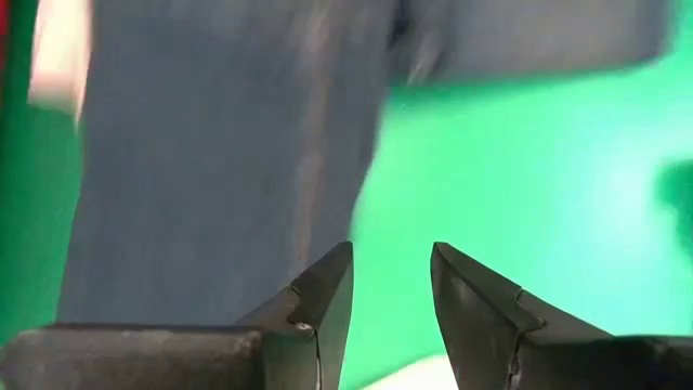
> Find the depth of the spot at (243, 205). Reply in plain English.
The spot at (243, 205) has a depth from the camera of 0.280 meters.
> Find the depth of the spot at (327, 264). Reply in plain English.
The spot at (327, 264) has a depth from the camera of 0.086 meters.
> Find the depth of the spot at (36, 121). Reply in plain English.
The spot at (36, 121) has a depth from the camera of 0.290 meters.
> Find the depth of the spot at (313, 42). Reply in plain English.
The spot at (313, 42) has a depth from the camera of 0.290 meters.
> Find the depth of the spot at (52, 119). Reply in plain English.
The spot at (52, 119) has a depth from the camera of 0.291 meters.
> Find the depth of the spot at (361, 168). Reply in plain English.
The spot at (361, 168) has a depth from the camera of 0.296 meters.
